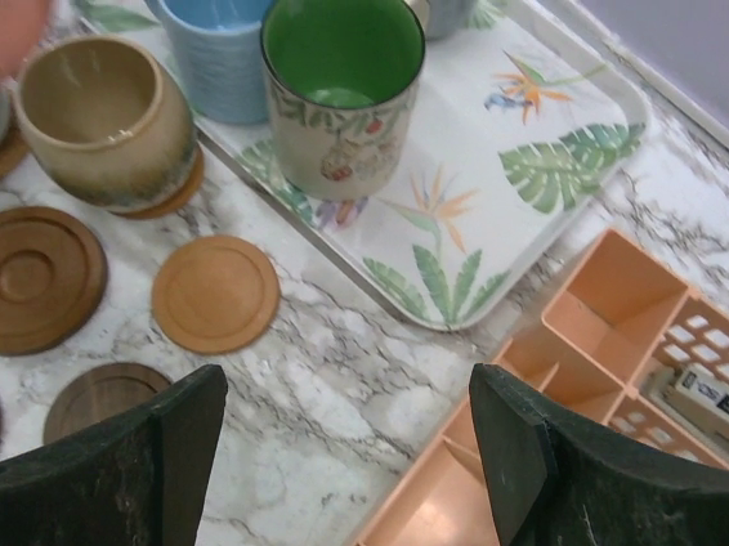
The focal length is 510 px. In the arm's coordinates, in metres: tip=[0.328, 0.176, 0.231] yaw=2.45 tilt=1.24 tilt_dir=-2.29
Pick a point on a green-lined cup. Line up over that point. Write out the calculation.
Green-lined cup: pixel (344, 61)
Where the gripper would land: (331, 446)
Error right in the picture ≈ 0.004 m
Error up in the picture ≈ 0.272 m
Picture right, in the arm's axes = (cos(yaw), sin(yaw)) = (cos(2.45), sin(2.45)) = (-0.770, 0.638)
Picture up, in the arm's axes = (-sin(yaw), cos(yaw)) = (-0.638, -0.770)
Move = error right × picture right + error up × picture up = 0.004 × (-0.770, 0.638) + 0.272 × (-0.638, -0.770) = (-0.177, -0.207) m
Goal = tip + move = (0.328, 0.176) + (-0.177, -0.207) = (0.151, -0.031) m
Distance to move = √((-0.177)² + (-0.207)²) = 0.272 m
Lined up before moving (within 0.02 m)? 0.272 ≥ 0.02, so no
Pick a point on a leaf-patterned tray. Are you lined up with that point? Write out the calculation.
Leaf-patterned tray: pixel (527, 121)
Where the gripper would land: (331, 446)
Error right in the picture ≈ 0.165 m
Error up in the picture ≈ 0.271 m
Picture right, in the arm's axes = (cos(yaw), sin(yaw)) = (cos(2.45), sin(2.45)) = (-0.770, 0.638)
Picture up, in the arm's axes = (-sin(yaw), cos(yaw)) = (-0.638, -0.770)
Move = error right × picture right + error up × picture up = 0.165 × (-0.770, 0.638) + 0.271 × (-0.638, -0.770) = (-0.300, -0.103) m
Goal = tip + move = (0.328, 0.176) + (-0.300, -0.103) = (0.028, 0.073) m
Distance to move = √((-0.300)² + (-0.103)²) = 0.317 m
Lined up (within 0.02 m)? 0.317 ≥ 0.02, so no
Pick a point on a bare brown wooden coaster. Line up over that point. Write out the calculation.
Bare brown wooden coaster: pixel (106, 392)
Where the gripper would land: (331, 446)
Error right in the picture ≈ -0.150 m
Error up in the picture ≈ 0.034 m
Picture right, in the arm's axes = (cos(yaw), sin(yaw)) = (cos(2.45), sin(2.45)) = (-0.770, 0.638)
Picture up, in the arm's axes = (-sin(yaw), cos(yaw)) = (-0.638, -0.770)
Move = error right × picture right + error up × picture up = -0.150 × (-0.770, 0.638) + 0.034 × (-0.638, -0.770) = (0.094, -0.122) m
Goal = tip + move = (0.328, 0.176) + (0.094, -0.122) = (0.422, 0.054) m
Distance to move = √(0.094² + (-0.122)²) = 0.154 m
Lined up before moving (within 0.02 m)? 0.154 ≥ 0.02, so no
